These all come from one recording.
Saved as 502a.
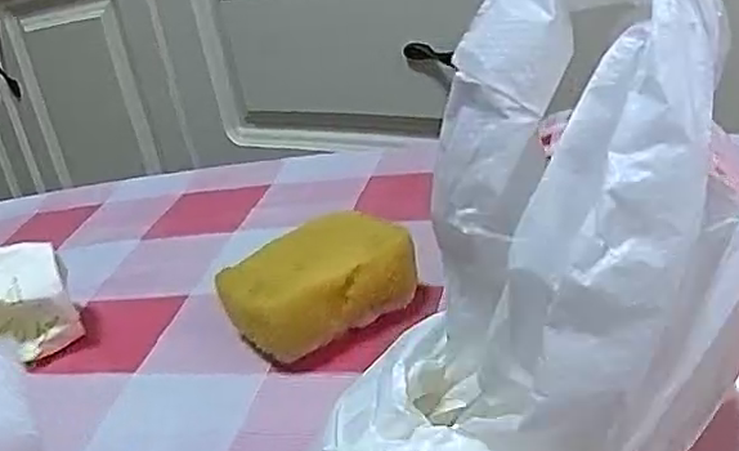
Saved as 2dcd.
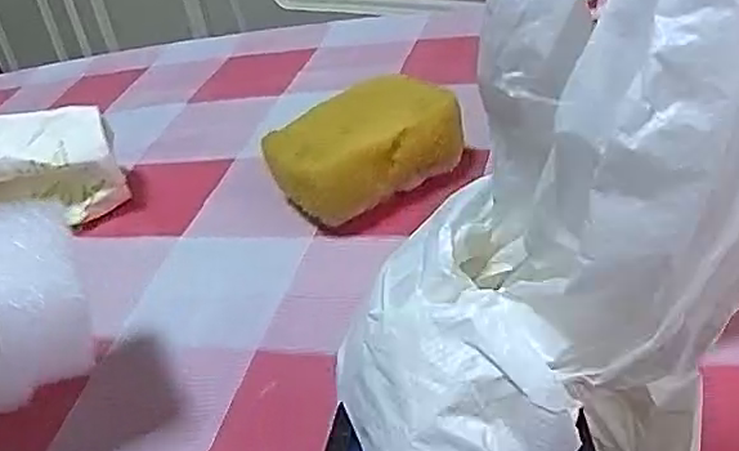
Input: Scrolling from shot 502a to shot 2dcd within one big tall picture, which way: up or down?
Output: down
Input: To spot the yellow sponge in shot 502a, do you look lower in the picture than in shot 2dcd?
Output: yes
